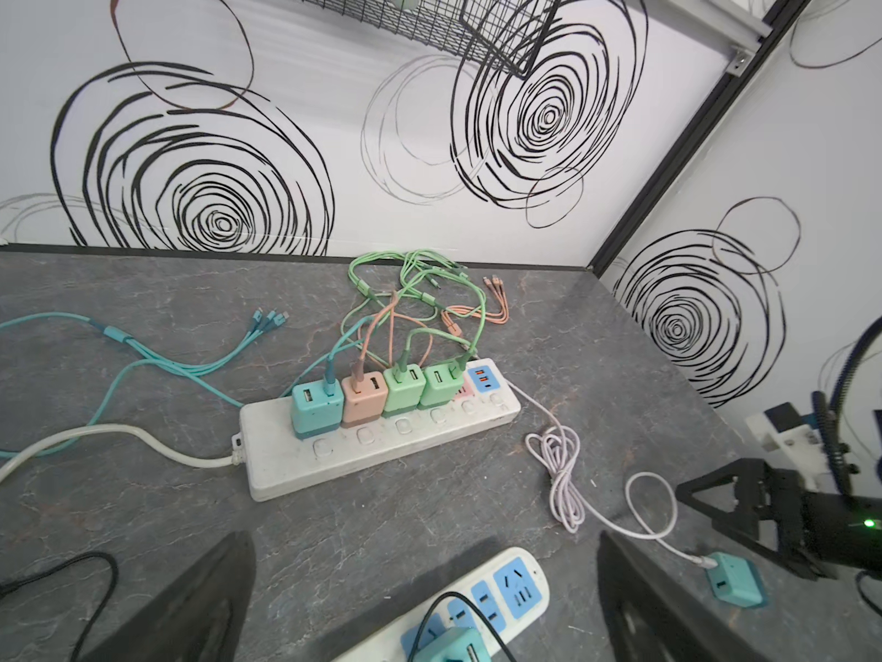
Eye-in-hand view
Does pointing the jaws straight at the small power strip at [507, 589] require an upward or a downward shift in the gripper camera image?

down

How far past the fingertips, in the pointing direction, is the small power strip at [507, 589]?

0.124 m

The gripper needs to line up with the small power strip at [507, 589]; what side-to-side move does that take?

0.069 m right

